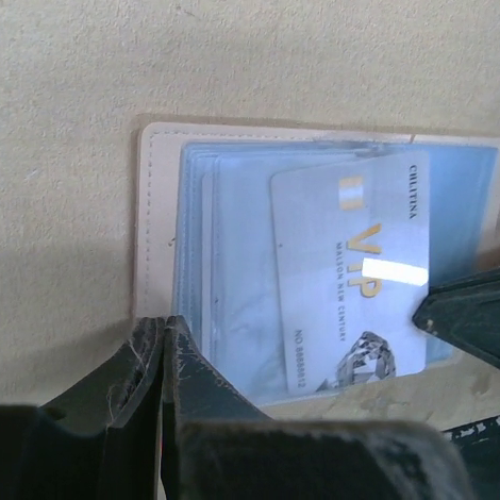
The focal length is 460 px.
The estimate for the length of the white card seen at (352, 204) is 0.085m.
